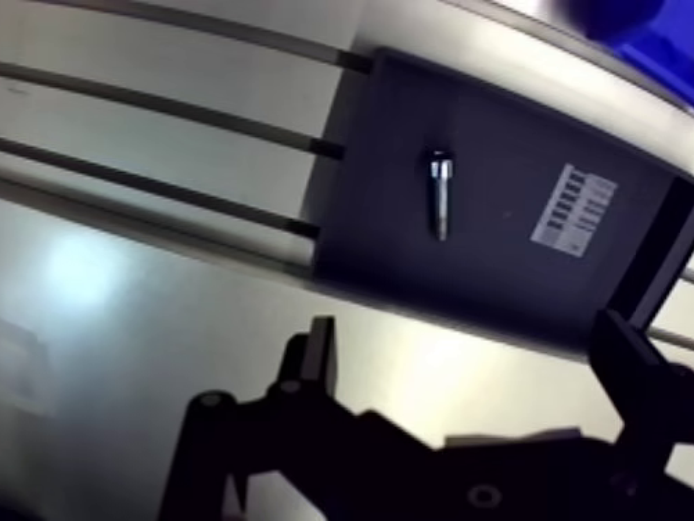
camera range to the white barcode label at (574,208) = 28 cm
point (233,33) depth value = 26 cm
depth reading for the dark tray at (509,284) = 31 cm
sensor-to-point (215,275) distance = 31 cm
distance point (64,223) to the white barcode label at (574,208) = 30 cm
